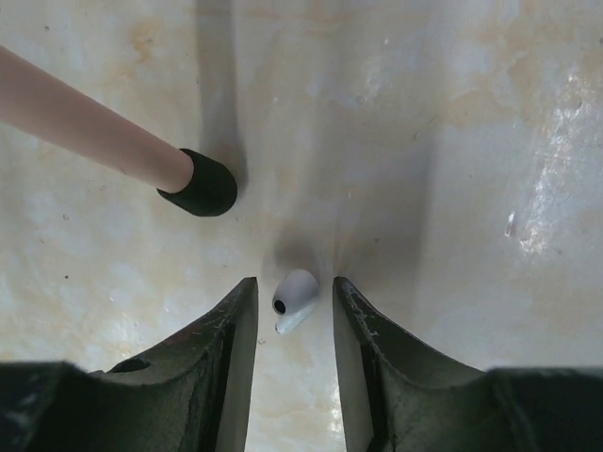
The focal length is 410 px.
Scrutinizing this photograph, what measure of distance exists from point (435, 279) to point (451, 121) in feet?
0.17

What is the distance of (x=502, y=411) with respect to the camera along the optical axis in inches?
1.24

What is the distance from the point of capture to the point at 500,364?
143mm

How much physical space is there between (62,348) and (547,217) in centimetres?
23.5

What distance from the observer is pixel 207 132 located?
14.5 centimetres

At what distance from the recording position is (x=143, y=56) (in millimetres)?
142

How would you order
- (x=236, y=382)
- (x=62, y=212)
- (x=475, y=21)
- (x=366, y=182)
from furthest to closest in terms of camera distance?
(x=62, y=212)
(x=366, y=182)
(x=475, y=21)
(x=236, y=382)

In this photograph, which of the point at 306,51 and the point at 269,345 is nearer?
the point at 306,51

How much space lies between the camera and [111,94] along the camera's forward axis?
152 mm

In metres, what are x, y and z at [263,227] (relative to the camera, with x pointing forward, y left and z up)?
(0.152, 0.014, -0.001)

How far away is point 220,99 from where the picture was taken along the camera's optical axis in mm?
139

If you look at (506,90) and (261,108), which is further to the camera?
(261,108)

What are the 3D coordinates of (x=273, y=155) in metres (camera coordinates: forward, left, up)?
(0.141, 0.010, 0.024)

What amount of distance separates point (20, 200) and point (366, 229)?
0.520 feet

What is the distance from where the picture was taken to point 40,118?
0.08 m

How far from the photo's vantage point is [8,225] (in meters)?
0.20

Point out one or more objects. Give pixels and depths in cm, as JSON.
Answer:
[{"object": "bench", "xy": [519, 141], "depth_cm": 11.6}]

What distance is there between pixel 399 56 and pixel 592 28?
0.05 metres
